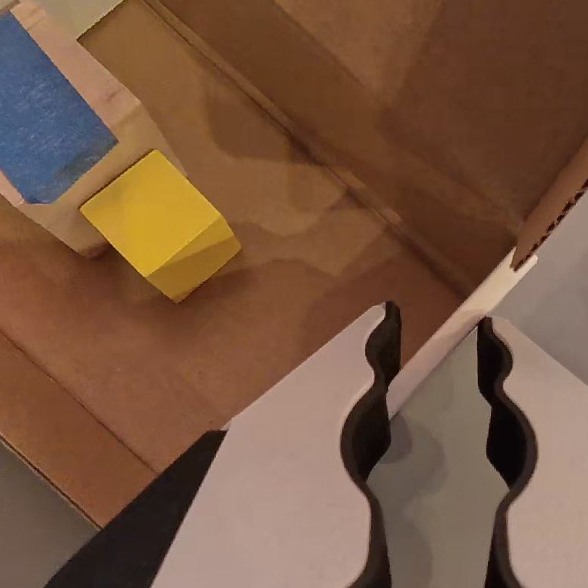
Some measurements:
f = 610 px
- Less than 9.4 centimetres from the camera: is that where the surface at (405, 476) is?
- No
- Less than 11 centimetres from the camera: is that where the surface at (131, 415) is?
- No
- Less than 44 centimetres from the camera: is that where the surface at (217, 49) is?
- Yes
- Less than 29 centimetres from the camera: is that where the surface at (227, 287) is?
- Yes
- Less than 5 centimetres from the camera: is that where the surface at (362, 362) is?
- No
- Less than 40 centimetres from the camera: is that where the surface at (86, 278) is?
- Yes
